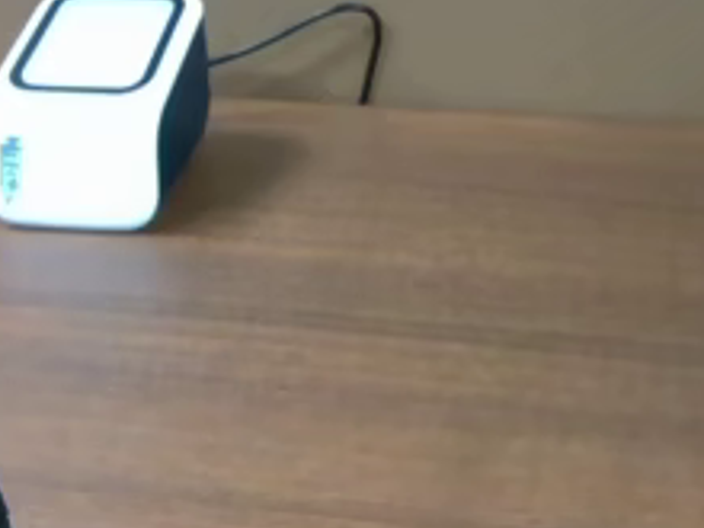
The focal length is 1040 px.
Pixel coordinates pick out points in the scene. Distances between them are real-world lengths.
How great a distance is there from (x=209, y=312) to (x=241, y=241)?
5.7cm

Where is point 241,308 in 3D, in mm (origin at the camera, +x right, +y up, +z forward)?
(-45, -18, 459)

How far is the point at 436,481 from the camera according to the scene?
0.365 metres

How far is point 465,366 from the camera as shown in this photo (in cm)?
41.7

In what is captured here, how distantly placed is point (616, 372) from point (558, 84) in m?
0.254

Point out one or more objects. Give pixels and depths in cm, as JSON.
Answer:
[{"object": "scanner", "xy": [91, 107], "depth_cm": 50.0}]

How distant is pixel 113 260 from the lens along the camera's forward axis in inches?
19.63

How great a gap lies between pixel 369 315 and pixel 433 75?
8.90 inches

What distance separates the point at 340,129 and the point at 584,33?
153 mm

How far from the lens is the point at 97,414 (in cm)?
40.7

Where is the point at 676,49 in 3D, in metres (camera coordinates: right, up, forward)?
(0.190, 0.125, 0.581)

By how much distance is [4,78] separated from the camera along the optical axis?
0.519 meters

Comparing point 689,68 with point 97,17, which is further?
point 689,68

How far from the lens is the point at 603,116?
611 millimetres

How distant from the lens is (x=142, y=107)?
1.636 ft

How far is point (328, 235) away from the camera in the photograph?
1.664 feet
